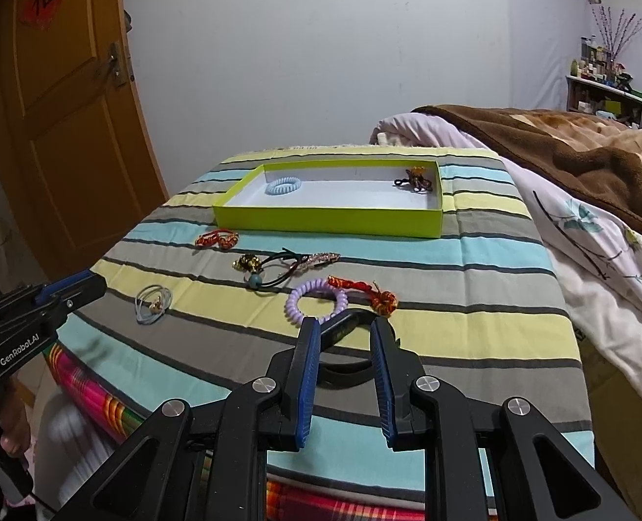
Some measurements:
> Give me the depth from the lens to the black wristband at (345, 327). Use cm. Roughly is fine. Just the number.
22
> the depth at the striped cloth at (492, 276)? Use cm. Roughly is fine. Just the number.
24
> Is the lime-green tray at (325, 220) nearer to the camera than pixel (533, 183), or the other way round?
lime-green tray at (325, 220)
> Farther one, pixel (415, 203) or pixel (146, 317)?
pixel (415, 203)
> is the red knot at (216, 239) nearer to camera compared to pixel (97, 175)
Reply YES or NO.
YES
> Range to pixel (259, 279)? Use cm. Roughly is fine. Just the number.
28
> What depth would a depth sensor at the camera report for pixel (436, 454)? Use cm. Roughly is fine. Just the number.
5
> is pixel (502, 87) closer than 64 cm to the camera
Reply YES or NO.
NO
